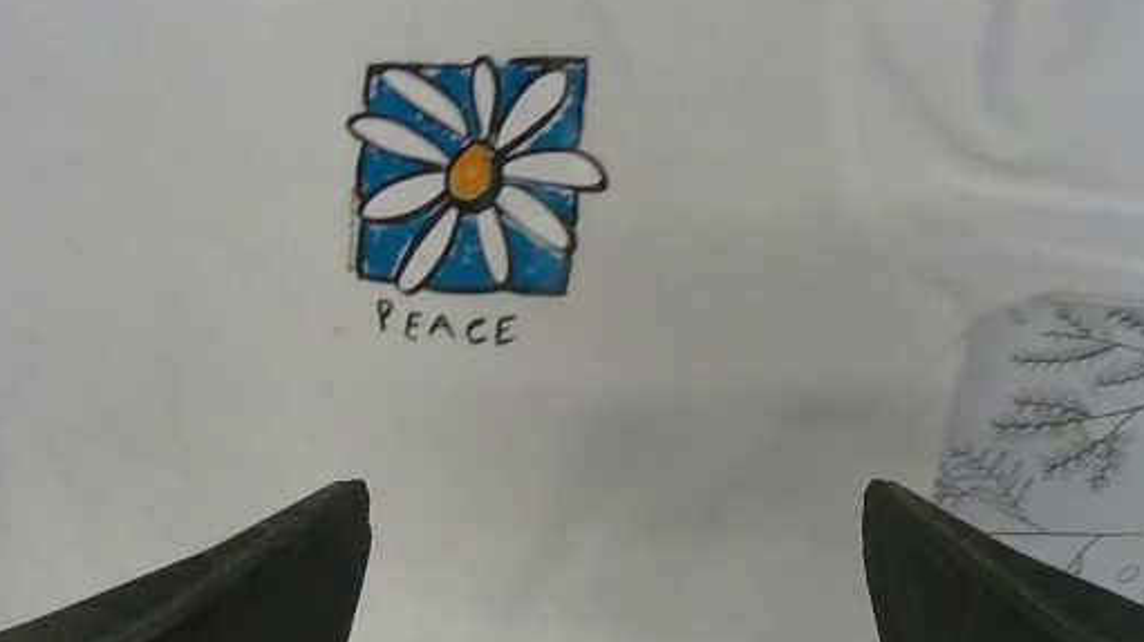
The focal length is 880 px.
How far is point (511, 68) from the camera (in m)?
0.261
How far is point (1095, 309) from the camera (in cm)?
23.3
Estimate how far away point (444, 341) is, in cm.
27.9
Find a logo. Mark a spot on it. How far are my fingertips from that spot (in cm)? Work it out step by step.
Where the fingertips would meet: pixel (612, 503), depth ≈ 14.9 cm
Logo: pixel (473, 166), depth ≈ 26.9 cm
Ahead = object depth - fingertip depth = 26.9 - 14.9 = 12.0 cm
Right of the fingertips ≈ -4.4 cm
Down from the fingertips ≈ -8.8 cm
Total distance = sqrt(ahead^2 + right^2 + down^2) = sqrt(12.0^2 + (-4.4)^2 + (-8.8)^2) = 15.5 cm
